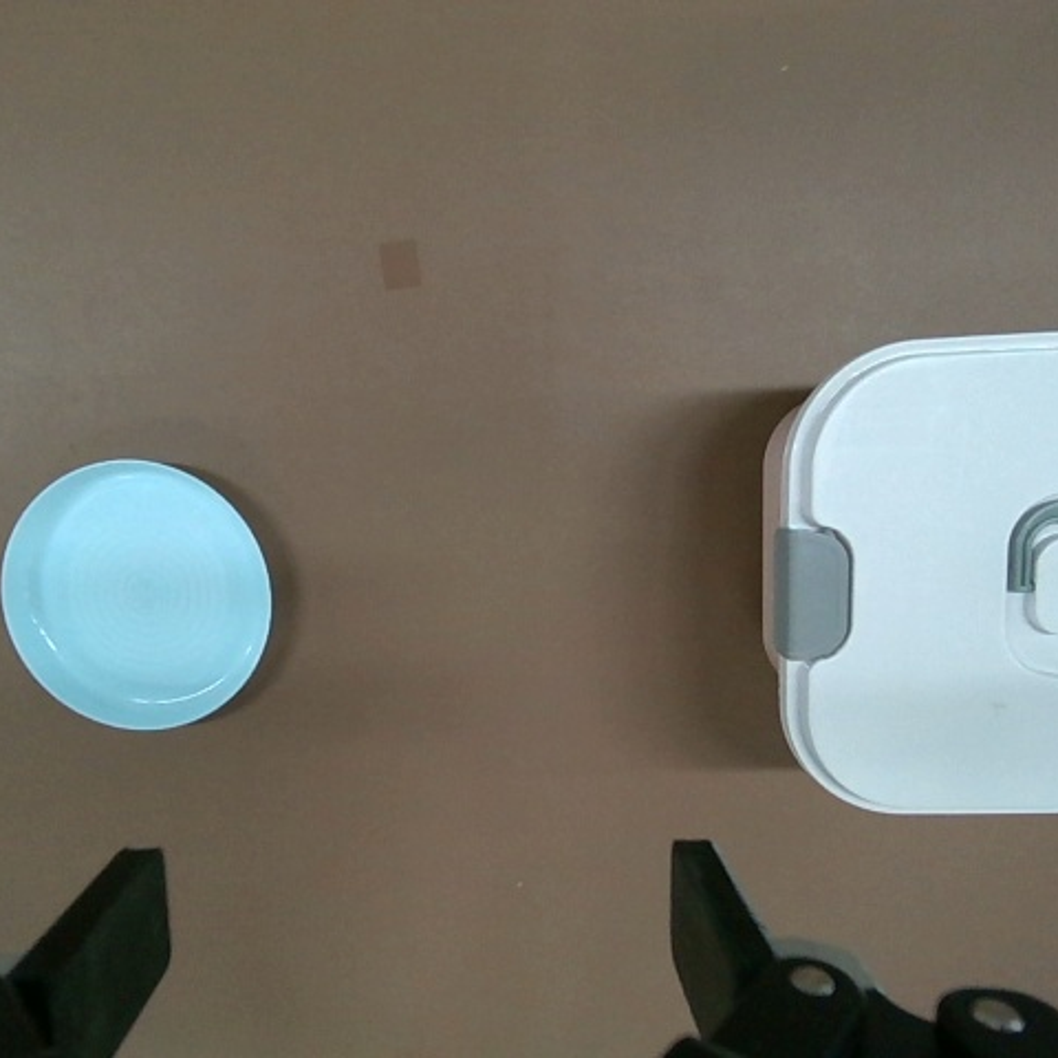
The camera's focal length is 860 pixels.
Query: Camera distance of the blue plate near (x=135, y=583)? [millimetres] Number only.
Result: 586
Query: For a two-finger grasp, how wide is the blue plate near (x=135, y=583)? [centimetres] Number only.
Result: 18.6
